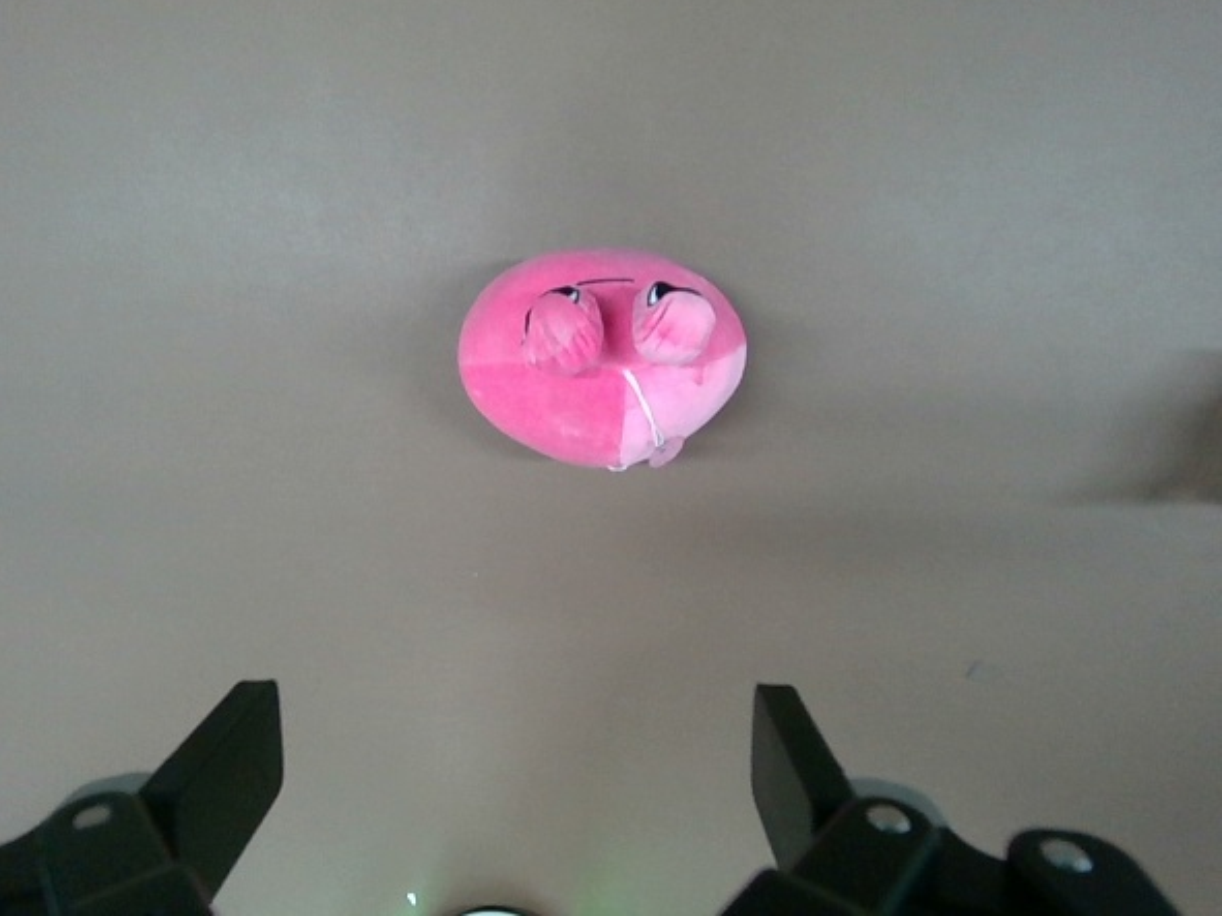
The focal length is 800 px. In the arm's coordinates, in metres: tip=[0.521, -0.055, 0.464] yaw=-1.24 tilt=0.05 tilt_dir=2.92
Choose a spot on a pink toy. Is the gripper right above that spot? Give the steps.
Pink toy: pixel (602, 354)
Spot straight below the gripper: (565, 451)
Error right in the image ≈ 0.024 m
Error up in the image ≈ 0.066 m
Image right, in the arm's axes = (cos(yaw), sin(yaw)) = (cos(-1.24), sin(-1.24)) = (0.325, -0.946)
Image up, in the arm's axes = (-sin(yaw), cos(yaw)) = (0.946, 0.325)
Move = error right * image right + error up * image up = 0.024 * (0.325, -0.946) + 0.066 * (0.946, 0.325) = (0.070, -0.001) m
New position = tip + move = (0.521, -0.055) + (0.070, -0.001) = (0.591, -0.056) m
Length of the move = sqrt(0.070^2 + (-0.001)^2) = 0.070 m
Lined up (within 0.02 m)? 0.070 >= 0.02, so no
